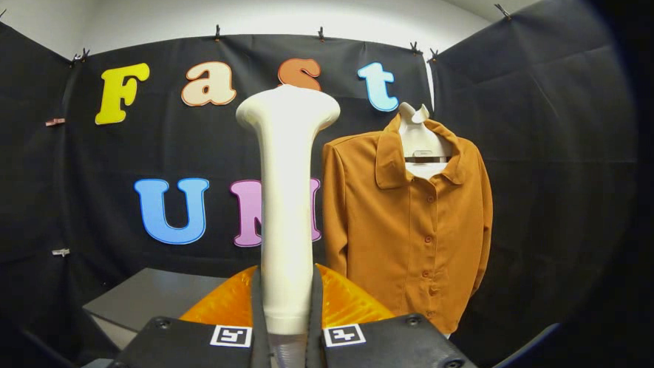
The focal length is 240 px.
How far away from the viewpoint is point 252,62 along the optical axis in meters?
0.89

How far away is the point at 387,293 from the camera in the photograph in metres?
0.45

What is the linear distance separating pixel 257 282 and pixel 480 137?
3.758 ft

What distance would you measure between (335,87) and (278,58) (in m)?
0.30

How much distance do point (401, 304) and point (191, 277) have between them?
537mm

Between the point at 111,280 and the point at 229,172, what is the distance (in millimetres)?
840

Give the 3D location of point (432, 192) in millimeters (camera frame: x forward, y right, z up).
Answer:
(476, 223, -25)

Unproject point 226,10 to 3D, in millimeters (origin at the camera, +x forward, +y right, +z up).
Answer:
(851, -479, 1022)

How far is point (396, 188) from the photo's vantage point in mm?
466

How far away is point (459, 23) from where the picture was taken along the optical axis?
4.648ft

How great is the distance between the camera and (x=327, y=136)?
0.98 m

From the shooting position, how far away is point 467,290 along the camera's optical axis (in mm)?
493

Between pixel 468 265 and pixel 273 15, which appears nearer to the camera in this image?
pixel 468 265

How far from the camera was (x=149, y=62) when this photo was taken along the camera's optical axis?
69.5 centimetres

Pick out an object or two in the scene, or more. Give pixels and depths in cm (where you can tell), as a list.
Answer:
- garment steamer [287,203]: 13.6 cm
- grey desk [147,299]: 38.4 cm
- white hanger form [417,140]
- orange-brown shirt [409,225]: 47.0 cm

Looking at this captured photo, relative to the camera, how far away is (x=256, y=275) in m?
0.12

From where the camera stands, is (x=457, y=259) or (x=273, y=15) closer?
(x=457, y=259)

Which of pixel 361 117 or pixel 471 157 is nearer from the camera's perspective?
pixel 471 157
